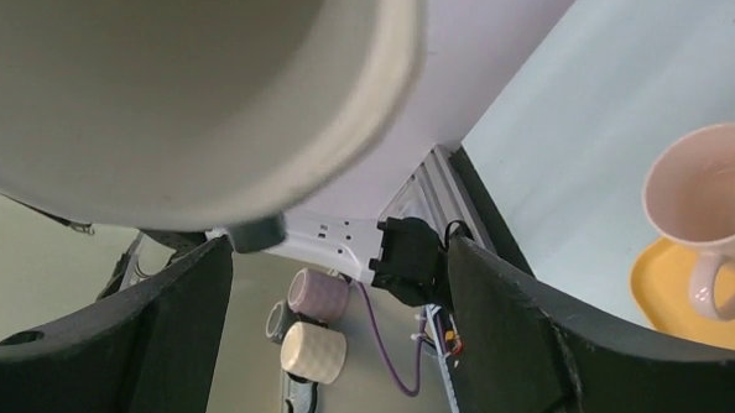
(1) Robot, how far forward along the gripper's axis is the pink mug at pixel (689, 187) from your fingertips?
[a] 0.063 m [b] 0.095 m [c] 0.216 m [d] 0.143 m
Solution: d
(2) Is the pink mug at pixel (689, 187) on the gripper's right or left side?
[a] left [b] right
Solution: b
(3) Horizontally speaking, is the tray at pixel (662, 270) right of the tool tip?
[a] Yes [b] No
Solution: a
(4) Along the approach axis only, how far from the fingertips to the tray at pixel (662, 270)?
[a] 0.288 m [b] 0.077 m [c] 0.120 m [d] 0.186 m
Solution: c
